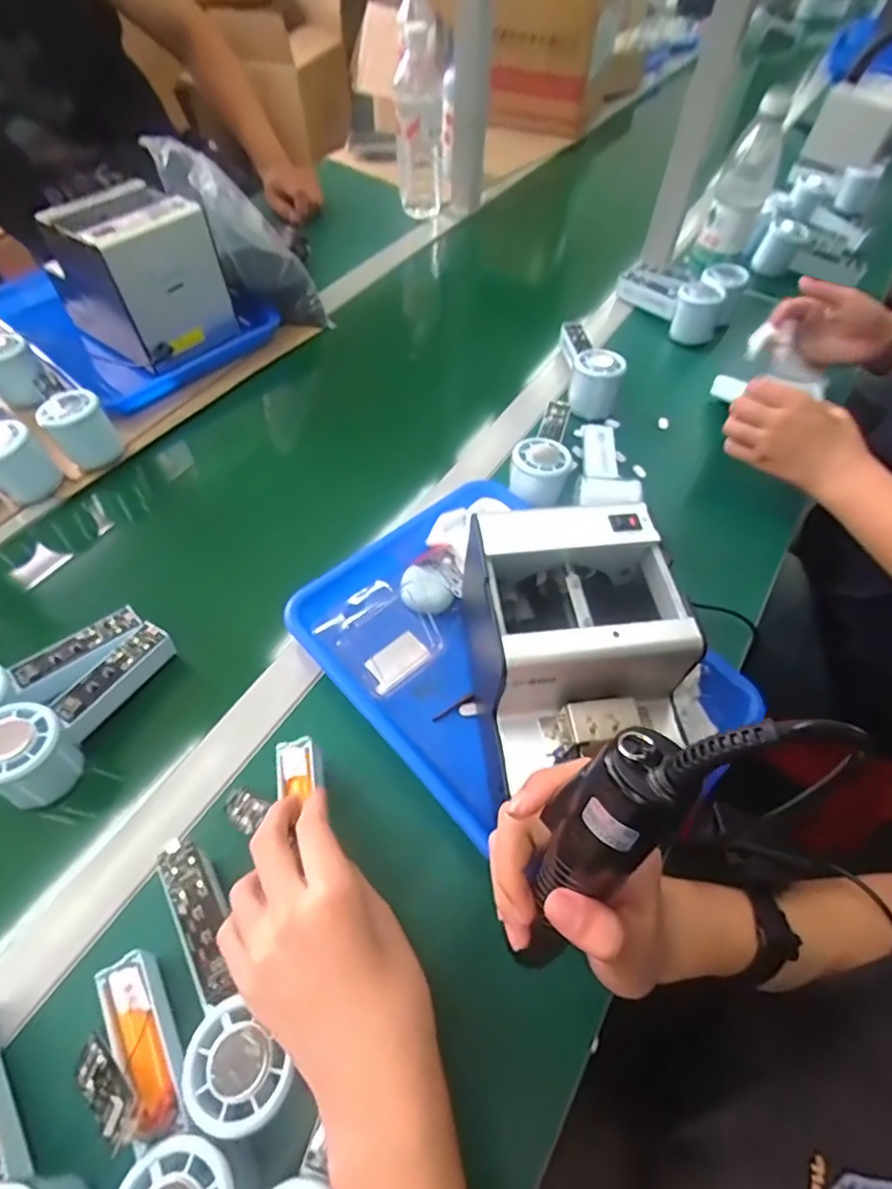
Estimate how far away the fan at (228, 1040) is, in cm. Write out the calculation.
Endpoints: (193, 842), (227, 1140)
Physical span ~ 17.5 cm
Span in the image = sqrt((227 - 193)**2 + (1140 - 842)**2) = 300 px
Focal length ~ 570 px
Depth = focal length * physical span / span in the image = 570 * 17.5 / 300 = 33.2 cm
